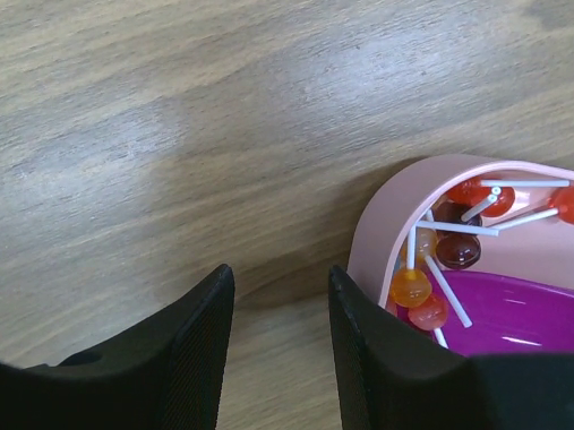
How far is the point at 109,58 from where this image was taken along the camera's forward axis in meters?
0.144

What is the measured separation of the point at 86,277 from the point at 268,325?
0.069 m

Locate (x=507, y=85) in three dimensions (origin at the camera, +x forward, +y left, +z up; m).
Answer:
(0.168, -0.085, 0.050)

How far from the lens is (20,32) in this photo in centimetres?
13.8

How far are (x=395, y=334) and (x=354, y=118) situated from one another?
9.5 centimetres

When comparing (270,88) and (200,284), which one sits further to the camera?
(270,88)

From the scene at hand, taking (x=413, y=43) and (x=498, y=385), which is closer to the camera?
(x=498, y=385)

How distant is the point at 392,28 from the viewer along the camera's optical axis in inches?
6.16

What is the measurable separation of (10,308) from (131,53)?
3.83 inches

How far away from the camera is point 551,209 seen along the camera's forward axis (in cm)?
17.5

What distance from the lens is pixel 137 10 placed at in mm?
142

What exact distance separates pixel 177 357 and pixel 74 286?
94 mm

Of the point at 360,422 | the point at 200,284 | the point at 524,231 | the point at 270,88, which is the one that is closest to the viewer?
the point at 360,422

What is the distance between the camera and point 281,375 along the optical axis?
17.8cm

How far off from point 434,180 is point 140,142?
97 millimetres

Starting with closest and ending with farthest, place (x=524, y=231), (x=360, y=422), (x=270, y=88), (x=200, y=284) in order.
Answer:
(x=360, y=422) < (x=200, y=284) < (x=270, y=88) < (x=524, y=231)

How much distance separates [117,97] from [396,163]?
102mm

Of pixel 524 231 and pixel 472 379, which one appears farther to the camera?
pixel 524 231

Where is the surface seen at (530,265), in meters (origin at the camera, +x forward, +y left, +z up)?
(0.183, -0.103, -0.021)

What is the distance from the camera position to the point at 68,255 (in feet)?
0.508

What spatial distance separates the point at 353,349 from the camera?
0.085 meters

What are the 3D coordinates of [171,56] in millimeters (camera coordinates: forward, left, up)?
(147, 38, 52)

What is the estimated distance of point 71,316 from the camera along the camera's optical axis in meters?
0.160
